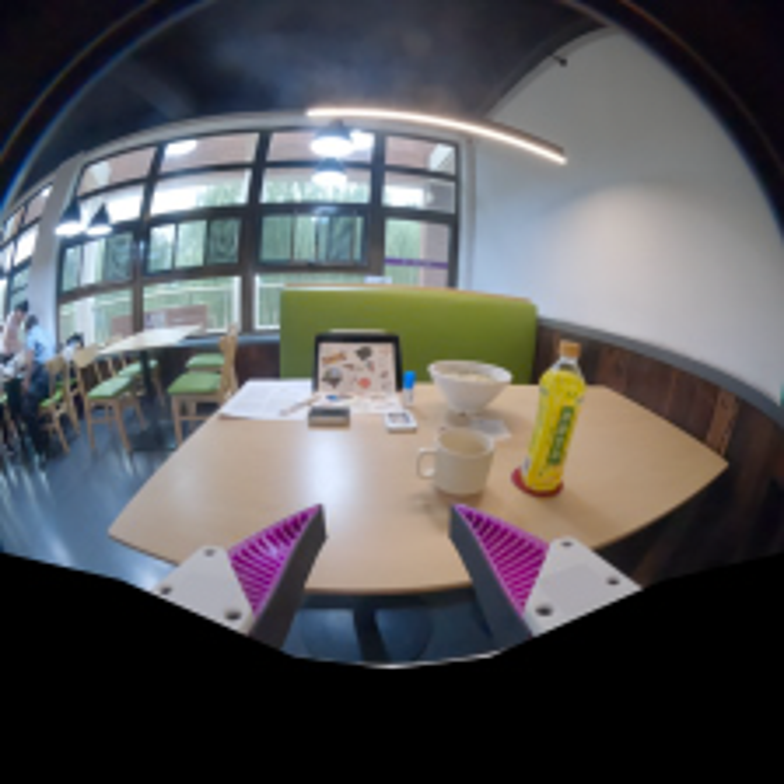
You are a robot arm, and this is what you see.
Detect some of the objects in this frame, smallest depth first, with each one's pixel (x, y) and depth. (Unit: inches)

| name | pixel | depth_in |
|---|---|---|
| yellow drink bottle | [561, 390] | 14.6 |
| white mug | [463, 463] | 15.4 |
| white bowl | [463, 397] | 26.8 |
| green bench | [428, 323] | 56.5 |
| pendant lamp | [330, 141] | 59.8 |
| wooden chair | [190, 390] | 67.9 |
| pendant lamp | [330, 173] | 81.2 |
| wooden chair | [204, 362] | 92.1 |

